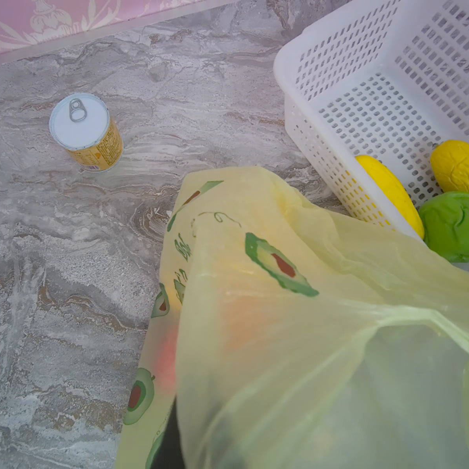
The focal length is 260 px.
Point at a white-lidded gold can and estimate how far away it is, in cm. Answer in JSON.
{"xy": [82, 126], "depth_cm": 32.8}
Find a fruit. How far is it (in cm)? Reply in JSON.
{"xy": [385, 178], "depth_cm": 30.4}
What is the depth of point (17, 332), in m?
0.33
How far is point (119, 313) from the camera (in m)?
0.33
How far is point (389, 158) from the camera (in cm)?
37.2
